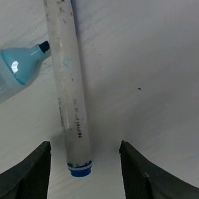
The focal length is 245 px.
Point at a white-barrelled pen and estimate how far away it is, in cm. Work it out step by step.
Pixel: (67, 69)
Opposite edges: (54, 71), (80, 67)
Size in pixels = √((80 - 54)² + (71 - 67)²) = 26 px
Physical size ≈ 1.5 cm
Distance from the camera = focal length × physical size / size in pixels = 245 × 1.5 / 26 = 14.1 cm
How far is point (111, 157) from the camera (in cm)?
15.3
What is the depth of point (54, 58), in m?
0.131
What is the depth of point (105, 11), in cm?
13.3
